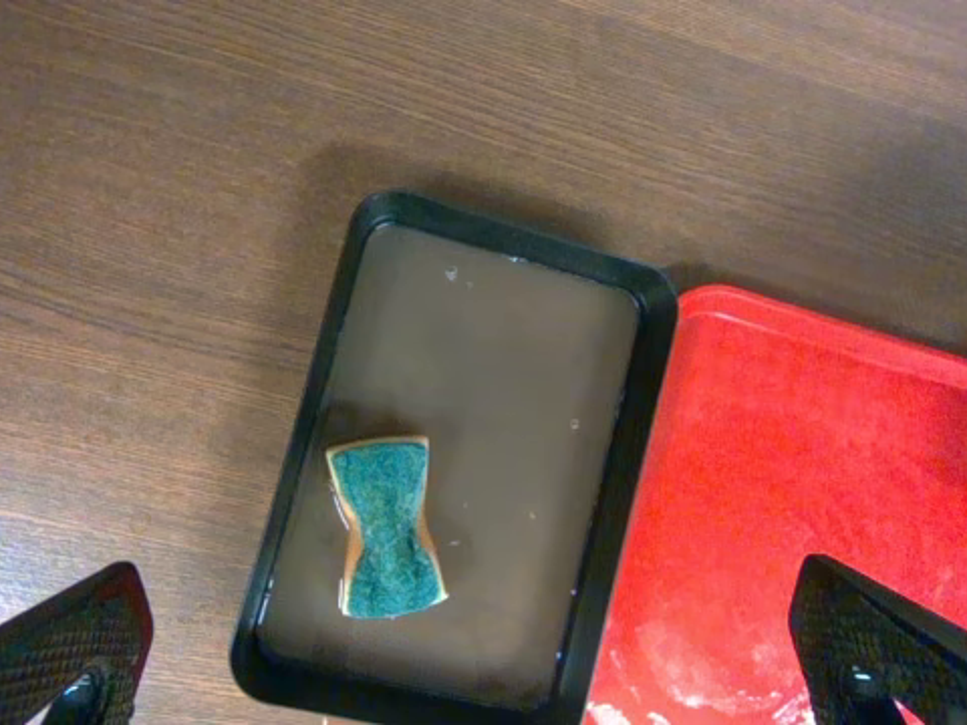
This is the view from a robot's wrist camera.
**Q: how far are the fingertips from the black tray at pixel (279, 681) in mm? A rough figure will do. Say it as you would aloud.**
two hundred ninety-seven millimetres

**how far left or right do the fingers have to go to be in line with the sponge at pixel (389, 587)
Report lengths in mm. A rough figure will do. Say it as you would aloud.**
forty-four millimetres left

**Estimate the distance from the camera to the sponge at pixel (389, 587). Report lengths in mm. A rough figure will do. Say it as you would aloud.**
three hundred forty-four millimetres

